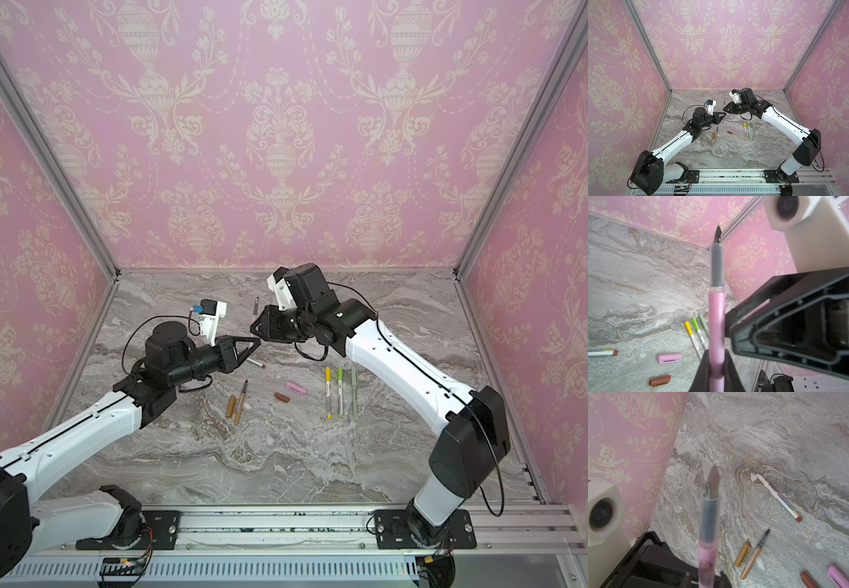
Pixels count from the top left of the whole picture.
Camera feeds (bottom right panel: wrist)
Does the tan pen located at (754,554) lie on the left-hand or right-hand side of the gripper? right
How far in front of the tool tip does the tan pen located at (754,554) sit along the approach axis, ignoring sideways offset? about 16.9 centimeters
